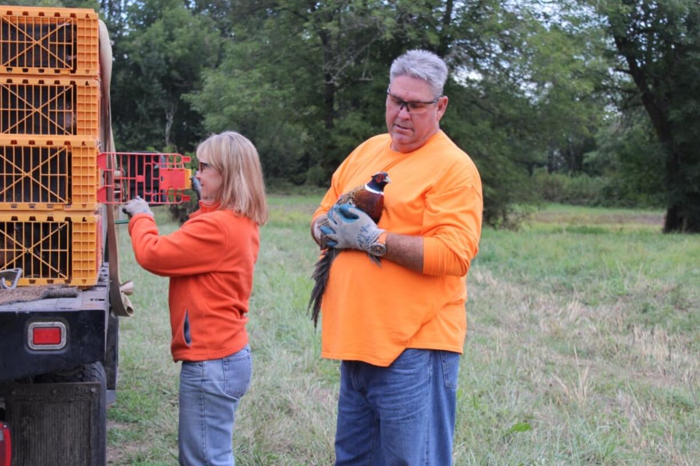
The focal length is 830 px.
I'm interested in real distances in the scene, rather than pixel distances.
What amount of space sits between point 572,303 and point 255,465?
5.84 metres

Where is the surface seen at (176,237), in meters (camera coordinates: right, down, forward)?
(-0.71, 0.02, 3.43)

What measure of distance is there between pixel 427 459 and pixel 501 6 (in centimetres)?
2031

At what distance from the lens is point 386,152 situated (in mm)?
3350

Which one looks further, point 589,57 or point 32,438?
point 589,57

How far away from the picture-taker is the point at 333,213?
10.6 feet

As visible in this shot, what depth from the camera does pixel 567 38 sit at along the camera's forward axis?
2239cm

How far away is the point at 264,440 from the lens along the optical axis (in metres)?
4.98

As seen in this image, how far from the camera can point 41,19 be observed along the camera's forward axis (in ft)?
11.8

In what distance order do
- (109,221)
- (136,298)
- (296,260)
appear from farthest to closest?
(296,260) > (136,298) > (109,221)

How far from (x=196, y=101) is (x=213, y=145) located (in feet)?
95.9

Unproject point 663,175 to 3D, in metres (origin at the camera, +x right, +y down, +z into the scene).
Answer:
(10.34, -1.88, 27.41)

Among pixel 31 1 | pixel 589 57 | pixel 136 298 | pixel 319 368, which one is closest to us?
pixel 319 368

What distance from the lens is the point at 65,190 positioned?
360 centimetres

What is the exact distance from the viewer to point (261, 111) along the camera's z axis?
85.2 ft

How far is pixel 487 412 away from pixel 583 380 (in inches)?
48.2

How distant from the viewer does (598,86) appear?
84.9ft

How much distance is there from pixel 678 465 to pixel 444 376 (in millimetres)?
2088

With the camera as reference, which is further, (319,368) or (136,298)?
(136,298)

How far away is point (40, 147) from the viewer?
140 inches

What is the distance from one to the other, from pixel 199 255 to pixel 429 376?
1.07 metres

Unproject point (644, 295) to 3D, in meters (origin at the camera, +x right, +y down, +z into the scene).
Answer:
(3.53, 0.75, 9.97)

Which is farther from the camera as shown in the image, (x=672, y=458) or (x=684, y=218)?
(x=684, y=218)
